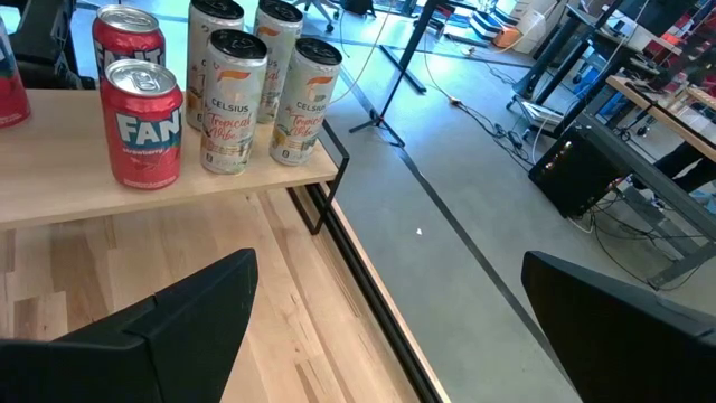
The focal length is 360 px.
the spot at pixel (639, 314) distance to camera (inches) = 2.7
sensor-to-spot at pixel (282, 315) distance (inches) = 19.8
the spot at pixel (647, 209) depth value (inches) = 112.7
